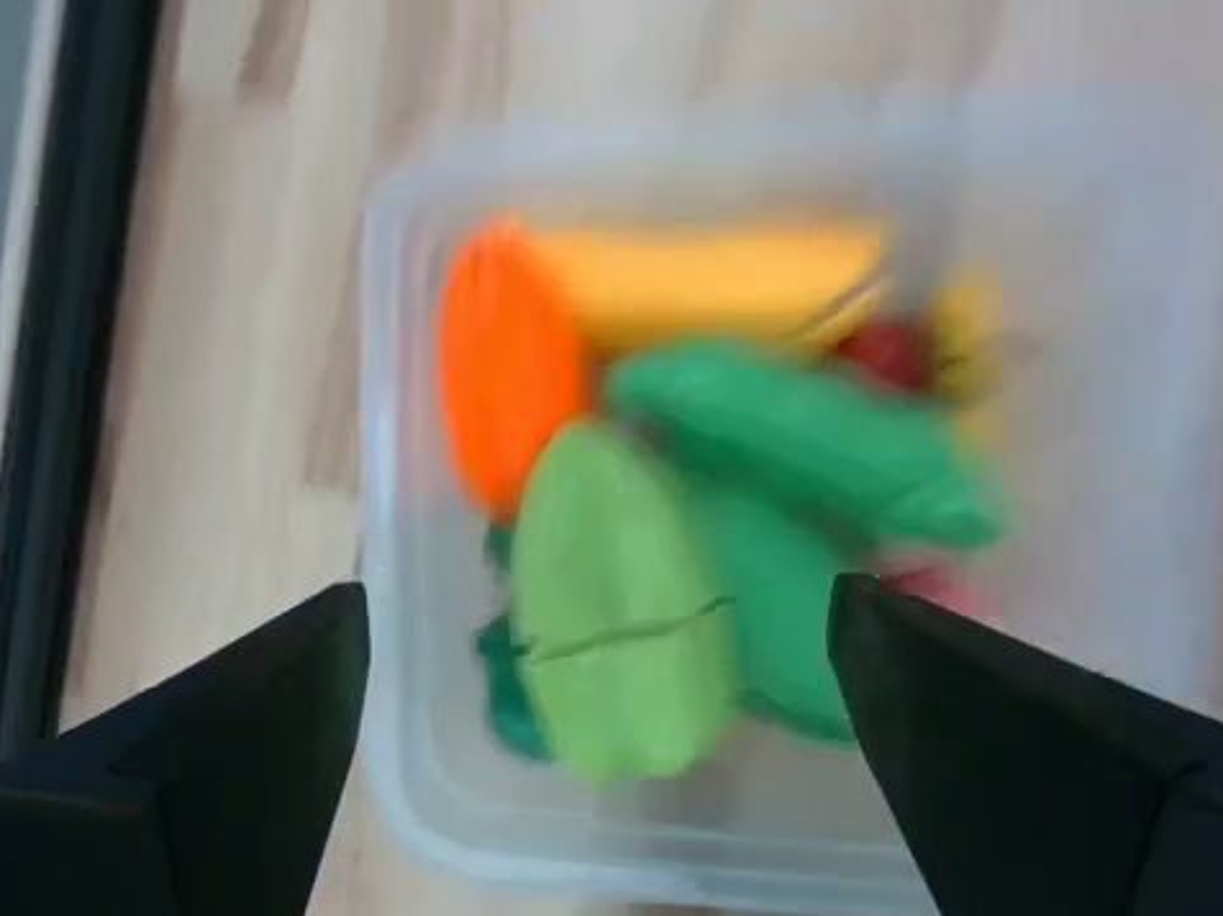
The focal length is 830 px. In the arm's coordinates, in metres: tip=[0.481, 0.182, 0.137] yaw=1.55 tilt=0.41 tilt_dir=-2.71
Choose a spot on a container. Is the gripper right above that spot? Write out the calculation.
Container: at (1055, 188)
Going straight down, the gripper lands at: (624, 569)
Gap right in the picture ≈ 0.112 m
Gap up in the picture ≈ 0.097 m
Picture right, in the arm's axes = (cos(yaw), sin(yaw)) = (cos(1.55), sin(1.55)) = (0.021, 1.000)
Picture up, in the arm's axes = (-sin(yaw), cos(yaw)) = (-1.000, 0.021)
Move = gap right × picture right + gap up × picture up = 0.112 × (0.021, 1.000) + 0.097 × (-1.000, 0.021) = (-0.095, 0.114) m
Target = tip + move = (0.481, 0.182) + (-0.095, 0.114) = (0.386, 0.296) m
Length of the move = √((-0.095)² + 0.114²) = 0.148 m
Lined up (within 0.02 m)? 0.148 ≥ 0.02, so no
